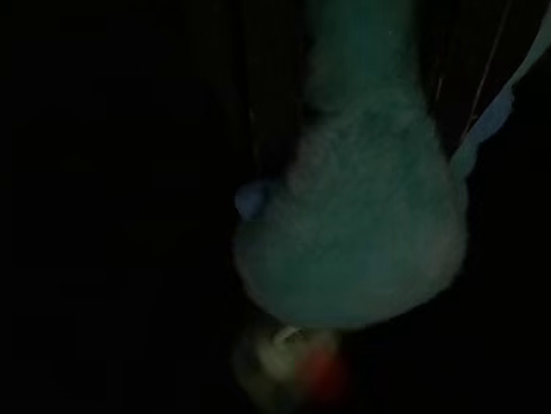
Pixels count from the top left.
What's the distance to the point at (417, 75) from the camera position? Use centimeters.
8.5 cm

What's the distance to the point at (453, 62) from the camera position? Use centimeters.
8.1 cm

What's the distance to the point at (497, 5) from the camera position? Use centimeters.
7.3 cm

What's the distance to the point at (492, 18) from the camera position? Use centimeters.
7.4 cm

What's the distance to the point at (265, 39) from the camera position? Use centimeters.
7.6 cm

